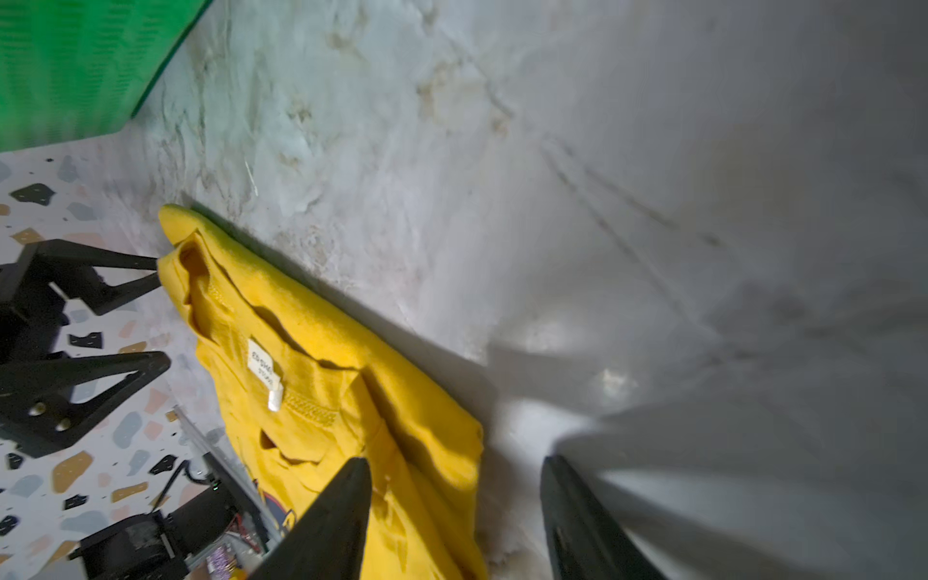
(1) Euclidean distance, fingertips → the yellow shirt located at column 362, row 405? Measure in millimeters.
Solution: 40mm.
